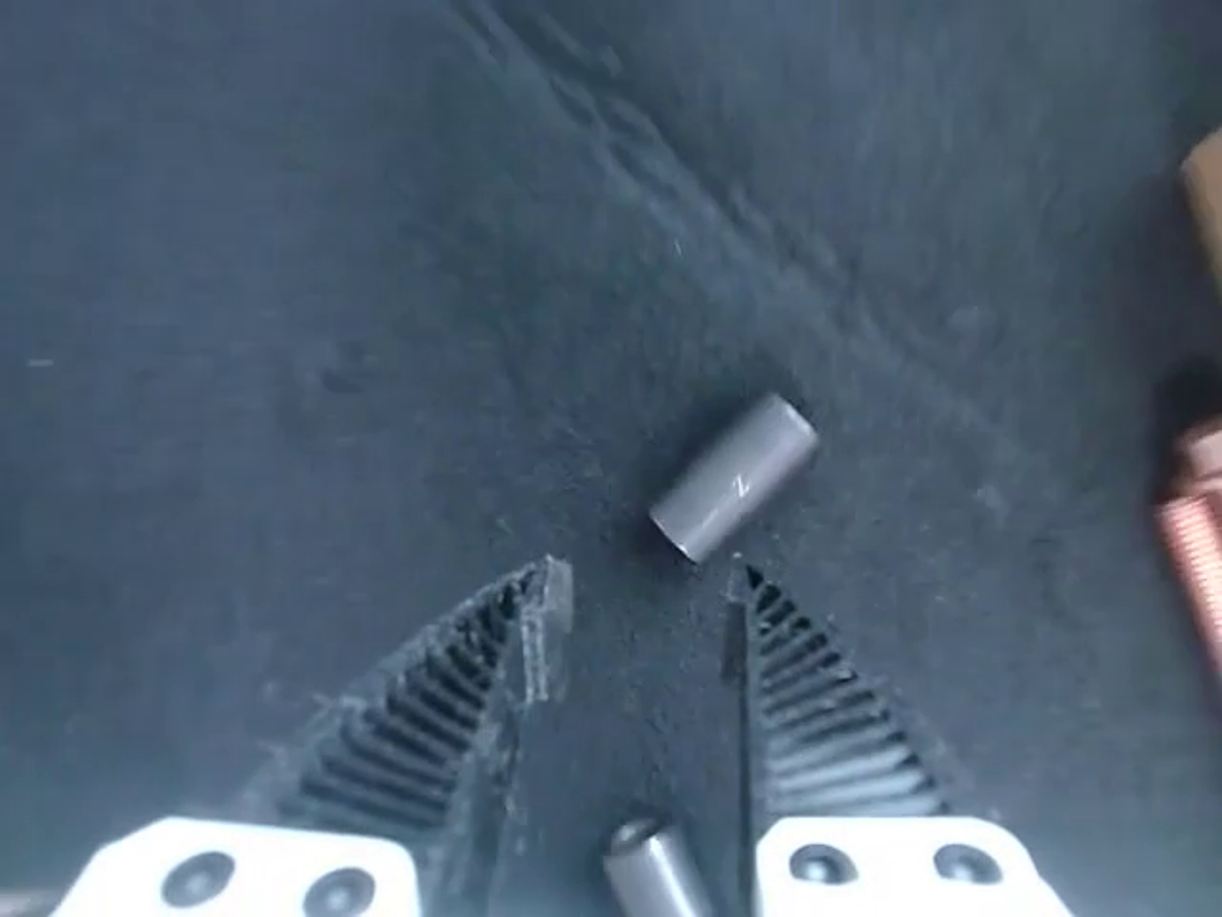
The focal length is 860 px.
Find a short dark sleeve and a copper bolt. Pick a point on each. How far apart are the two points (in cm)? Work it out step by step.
Short dark sleeve: pixel (736, 480), depth ≈ 17.7 cm
Copper bolt: pixel (1194, 545), depth ≈ 17.6 cm
Difference in the image plane ≈ 9.4 cm
Depth difference = 17.7 − 17.6 = 0.1 cm
Total distance = √(difference in the image plane² + depth difference²) = √(9.4² + 0.1²) = 9.4 cm
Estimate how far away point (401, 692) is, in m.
0.103
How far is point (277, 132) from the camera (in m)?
0.213
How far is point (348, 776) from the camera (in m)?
0.091
